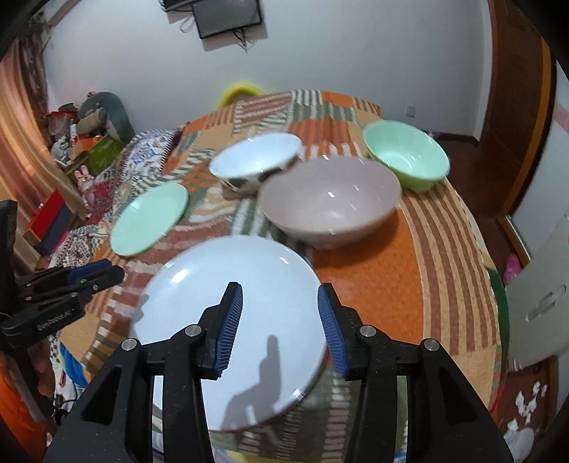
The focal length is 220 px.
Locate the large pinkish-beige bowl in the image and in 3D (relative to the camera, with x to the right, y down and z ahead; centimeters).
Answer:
(330,199), at (7.0, -4.9, 28.3)

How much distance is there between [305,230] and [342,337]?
4.73 inches

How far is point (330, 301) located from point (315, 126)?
0.498 metres

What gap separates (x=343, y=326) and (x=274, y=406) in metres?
0.101

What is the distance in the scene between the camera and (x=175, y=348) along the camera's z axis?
0.064 m

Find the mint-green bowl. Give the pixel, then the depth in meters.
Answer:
[404, 155], 0.322 meters

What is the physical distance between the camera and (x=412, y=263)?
0.197 m

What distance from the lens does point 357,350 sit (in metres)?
0.067

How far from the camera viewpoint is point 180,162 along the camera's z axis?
596 mm

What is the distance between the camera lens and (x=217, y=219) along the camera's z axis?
0.295 m

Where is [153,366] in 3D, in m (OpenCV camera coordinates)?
(-0.046, 0.048, 0.061)

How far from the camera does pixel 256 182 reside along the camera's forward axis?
0.290m

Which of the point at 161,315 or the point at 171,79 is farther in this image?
the point at 171,79

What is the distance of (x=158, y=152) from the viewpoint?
686 millimetres

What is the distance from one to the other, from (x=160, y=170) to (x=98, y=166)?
956 mm

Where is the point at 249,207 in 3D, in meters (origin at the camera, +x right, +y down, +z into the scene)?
(-0.039, -0.039, 0.293)

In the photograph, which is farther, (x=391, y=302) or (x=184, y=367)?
(x=391, y=302)

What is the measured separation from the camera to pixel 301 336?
16.0 cm

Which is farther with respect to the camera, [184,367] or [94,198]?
[94,198]
